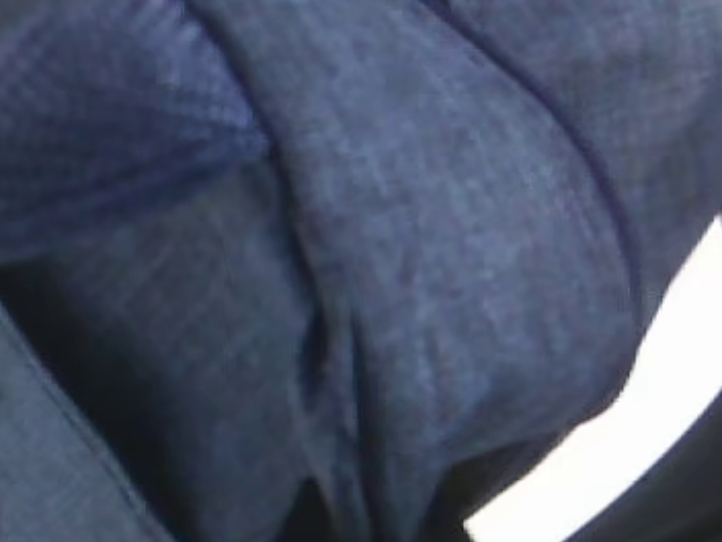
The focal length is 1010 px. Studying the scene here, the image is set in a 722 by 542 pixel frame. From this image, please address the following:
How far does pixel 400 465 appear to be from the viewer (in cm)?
9.8

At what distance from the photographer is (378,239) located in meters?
0.09

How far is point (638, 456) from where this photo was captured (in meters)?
0.33

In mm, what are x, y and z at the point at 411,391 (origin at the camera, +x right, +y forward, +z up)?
(5, 95, -11)

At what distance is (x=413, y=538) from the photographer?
0.323ft

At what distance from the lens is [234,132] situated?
3.77 inches

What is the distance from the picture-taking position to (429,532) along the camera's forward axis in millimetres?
100

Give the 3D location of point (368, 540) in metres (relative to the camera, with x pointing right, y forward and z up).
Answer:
(0.001, 0.098, -0.026)

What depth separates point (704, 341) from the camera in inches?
14.35

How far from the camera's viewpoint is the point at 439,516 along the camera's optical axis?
105 millimetres

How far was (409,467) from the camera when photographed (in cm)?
9.8
